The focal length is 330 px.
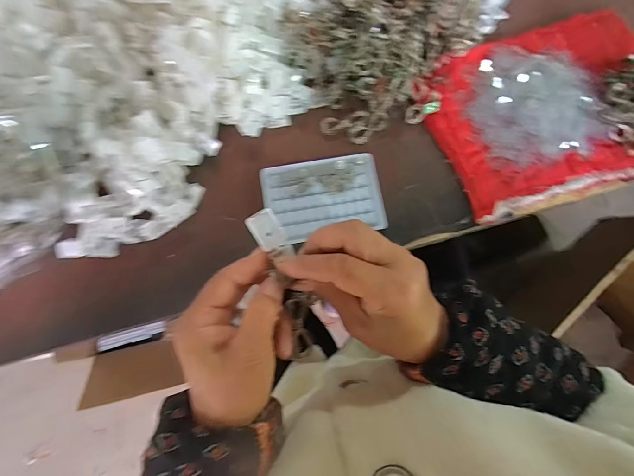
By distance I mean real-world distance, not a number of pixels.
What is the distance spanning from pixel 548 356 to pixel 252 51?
0.42m

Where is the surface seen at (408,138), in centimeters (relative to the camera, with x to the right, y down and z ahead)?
(11.2, -12.3, 41.1)

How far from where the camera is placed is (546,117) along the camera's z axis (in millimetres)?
395

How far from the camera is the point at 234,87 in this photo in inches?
15.00

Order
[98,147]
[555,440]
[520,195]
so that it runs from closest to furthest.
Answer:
[555,440], [98,147], [520,195]

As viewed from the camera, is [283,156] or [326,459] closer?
[326,459]

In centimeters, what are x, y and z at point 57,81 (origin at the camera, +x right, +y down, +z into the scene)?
(-28.7, -17.3, 36.8)

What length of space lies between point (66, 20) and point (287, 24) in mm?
248

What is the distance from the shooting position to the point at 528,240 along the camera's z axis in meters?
0.86

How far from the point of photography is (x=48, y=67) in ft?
1.20

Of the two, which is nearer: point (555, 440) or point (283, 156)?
point (555, 440)

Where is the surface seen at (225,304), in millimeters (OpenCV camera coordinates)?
(-62, 45, 227)

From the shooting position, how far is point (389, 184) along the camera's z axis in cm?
40.4

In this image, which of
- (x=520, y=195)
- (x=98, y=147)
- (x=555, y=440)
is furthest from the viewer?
(x=520, y=195)

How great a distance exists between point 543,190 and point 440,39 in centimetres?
22.8

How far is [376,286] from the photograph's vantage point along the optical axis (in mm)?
208

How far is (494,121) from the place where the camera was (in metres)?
0.41

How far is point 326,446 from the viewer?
9.03 inches

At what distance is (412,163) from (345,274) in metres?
0.25

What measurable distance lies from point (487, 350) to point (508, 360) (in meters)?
0.02

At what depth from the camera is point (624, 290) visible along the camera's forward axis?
1038 mm

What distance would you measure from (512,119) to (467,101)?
57 mm

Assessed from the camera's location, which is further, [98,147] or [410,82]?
[410,82]
